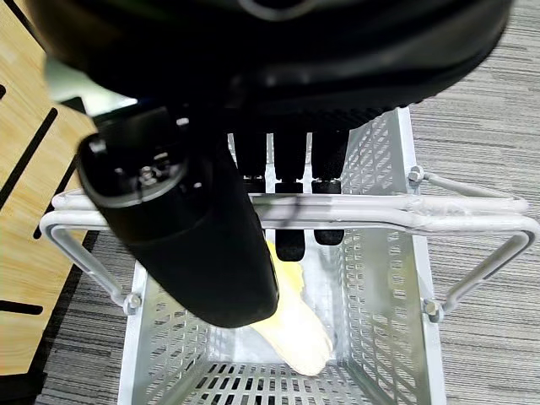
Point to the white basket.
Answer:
[380, 279]

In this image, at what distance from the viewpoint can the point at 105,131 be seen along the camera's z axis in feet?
0.173

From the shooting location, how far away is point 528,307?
0.546 m

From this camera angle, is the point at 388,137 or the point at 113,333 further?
the point at 113,333

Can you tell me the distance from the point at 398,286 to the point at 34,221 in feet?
1.967

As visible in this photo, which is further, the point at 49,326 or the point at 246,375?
the point at 49,326

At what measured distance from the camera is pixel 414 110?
0.825 meters

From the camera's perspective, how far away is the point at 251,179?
0.395 feet

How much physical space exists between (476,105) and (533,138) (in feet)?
0.621

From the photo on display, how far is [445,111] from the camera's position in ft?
2.693

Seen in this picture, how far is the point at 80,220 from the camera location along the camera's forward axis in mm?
118

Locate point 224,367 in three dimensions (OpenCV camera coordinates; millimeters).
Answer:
(-66, 231, 376)

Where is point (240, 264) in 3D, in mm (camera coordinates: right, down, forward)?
(-8, 15, 69)

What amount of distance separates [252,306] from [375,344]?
269 millimetres

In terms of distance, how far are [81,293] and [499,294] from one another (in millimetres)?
942

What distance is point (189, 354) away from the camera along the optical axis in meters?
0.321

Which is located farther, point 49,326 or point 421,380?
point 49,326

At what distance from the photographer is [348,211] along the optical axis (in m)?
0.100
